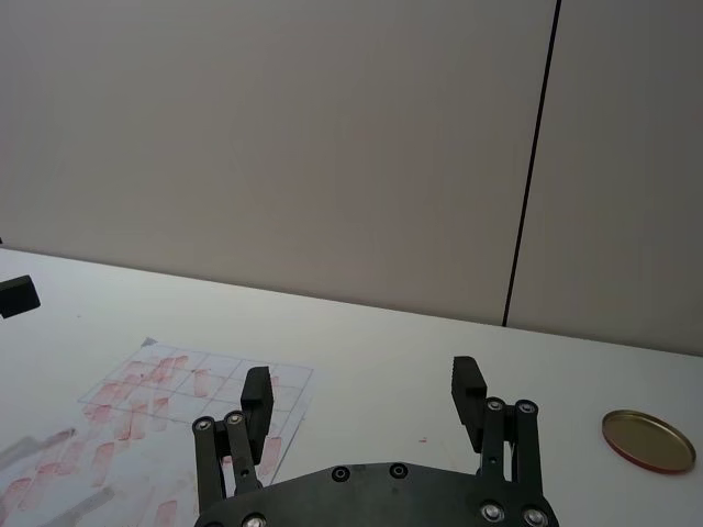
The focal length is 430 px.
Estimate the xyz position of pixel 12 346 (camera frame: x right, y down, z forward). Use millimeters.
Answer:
(-360, 87, 451)

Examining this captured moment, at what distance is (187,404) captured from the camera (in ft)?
1.25

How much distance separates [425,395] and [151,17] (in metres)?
0.55

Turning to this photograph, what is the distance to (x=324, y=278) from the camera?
597mm

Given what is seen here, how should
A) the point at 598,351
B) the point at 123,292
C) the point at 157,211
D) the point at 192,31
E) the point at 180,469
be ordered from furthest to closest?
the point at 157,211
the point at 123,292
the point at 192,31
the point at 598,351
the point at 180,469

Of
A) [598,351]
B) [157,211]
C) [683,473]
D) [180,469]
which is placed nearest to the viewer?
[180,469]

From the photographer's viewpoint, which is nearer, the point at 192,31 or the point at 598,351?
the point at 598,351

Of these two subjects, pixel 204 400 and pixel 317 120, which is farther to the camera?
pixel 317 120

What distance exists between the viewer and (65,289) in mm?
573

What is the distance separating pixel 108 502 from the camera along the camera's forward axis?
29.2 centimetres

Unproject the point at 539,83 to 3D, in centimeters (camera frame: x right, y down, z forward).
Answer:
(20.6, -19.9, 47.3)

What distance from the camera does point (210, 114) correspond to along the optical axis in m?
0.56

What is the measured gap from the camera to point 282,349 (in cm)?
46.5

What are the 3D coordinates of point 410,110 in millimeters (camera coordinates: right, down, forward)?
(67, -182, 509)

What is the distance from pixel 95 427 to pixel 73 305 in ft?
0.79

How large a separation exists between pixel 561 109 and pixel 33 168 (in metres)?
0.72

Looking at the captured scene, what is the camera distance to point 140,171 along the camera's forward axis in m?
0.60

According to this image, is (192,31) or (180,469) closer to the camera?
(180,469)

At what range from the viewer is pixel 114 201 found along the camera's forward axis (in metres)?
0.62

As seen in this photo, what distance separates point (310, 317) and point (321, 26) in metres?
0.34

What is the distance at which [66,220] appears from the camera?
648mm

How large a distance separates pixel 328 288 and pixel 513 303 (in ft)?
0.80

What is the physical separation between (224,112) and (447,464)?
1.571 feet
